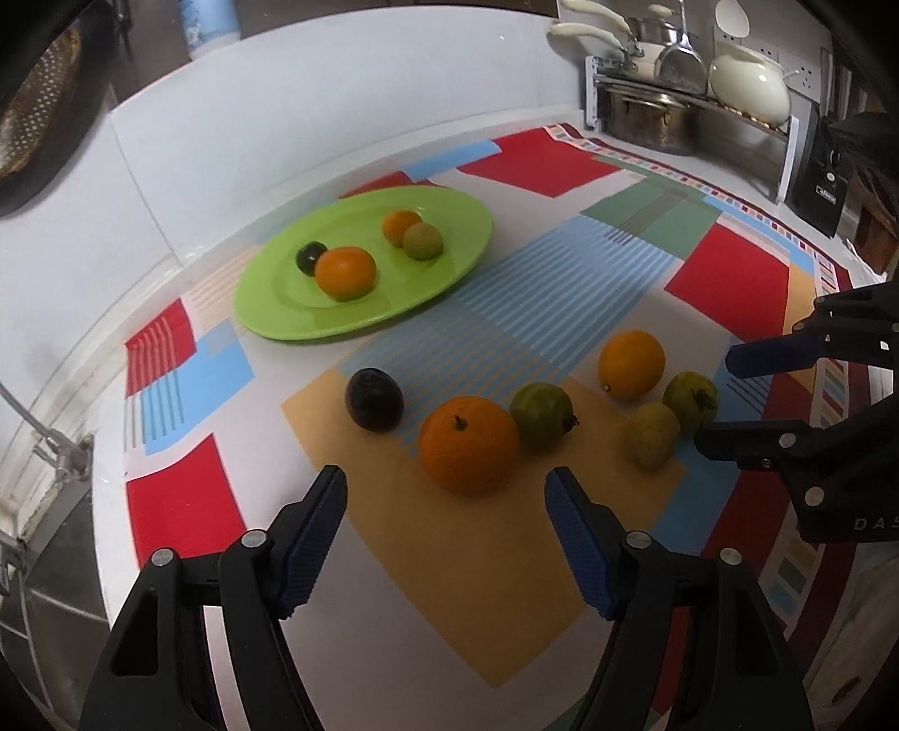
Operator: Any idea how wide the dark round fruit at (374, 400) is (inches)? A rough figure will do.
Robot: 1 in, roughly.
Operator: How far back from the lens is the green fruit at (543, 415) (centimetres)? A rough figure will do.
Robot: Roughly 13 cm.
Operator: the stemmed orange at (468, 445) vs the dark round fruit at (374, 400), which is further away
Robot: I'd go with the dark round fruit.
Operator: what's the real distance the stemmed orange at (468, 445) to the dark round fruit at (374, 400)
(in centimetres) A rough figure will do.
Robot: ~5 cm
